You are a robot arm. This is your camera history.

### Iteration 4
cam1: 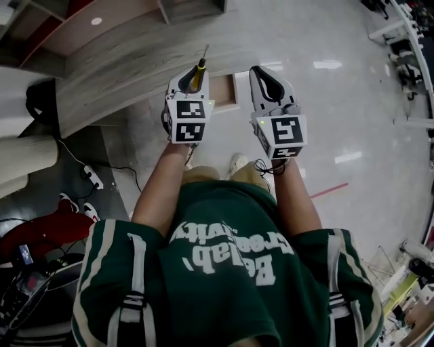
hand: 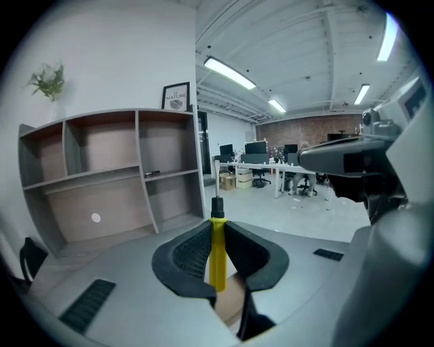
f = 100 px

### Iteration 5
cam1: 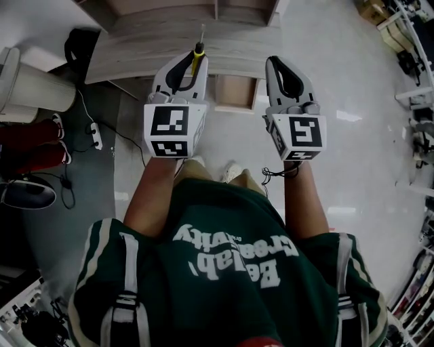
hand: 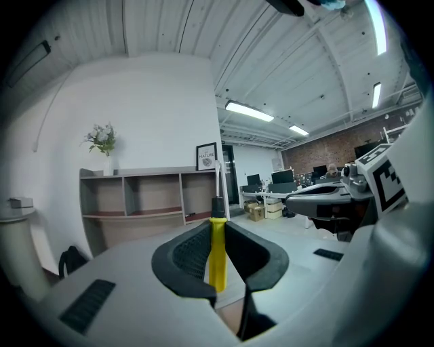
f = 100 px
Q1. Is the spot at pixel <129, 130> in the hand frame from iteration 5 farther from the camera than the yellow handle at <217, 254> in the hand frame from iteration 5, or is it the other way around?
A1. the spot at pixel <129, 130> in the hand frame from iteration 5

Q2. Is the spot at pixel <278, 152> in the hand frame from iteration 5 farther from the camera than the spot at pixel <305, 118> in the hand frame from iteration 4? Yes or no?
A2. yes

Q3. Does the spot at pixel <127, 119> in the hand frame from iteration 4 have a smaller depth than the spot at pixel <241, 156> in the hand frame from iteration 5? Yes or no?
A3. yes

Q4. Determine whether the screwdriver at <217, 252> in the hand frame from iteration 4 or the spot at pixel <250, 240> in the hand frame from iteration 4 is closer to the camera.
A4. the spot at pixel <250, 240> in the hand frame from iteration 4

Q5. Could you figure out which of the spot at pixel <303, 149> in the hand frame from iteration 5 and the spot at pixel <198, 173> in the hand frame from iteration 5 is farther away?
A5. the spot at pixel <303, 149> in the hand frame from iteration 5

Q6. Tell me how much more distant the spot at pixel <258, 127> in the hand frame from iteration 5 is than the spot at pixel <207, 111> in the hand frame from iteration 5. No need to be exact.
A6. 2.3 m

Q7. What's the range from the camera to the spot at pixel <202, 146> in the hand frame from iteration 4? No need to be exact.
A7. 3.7 m

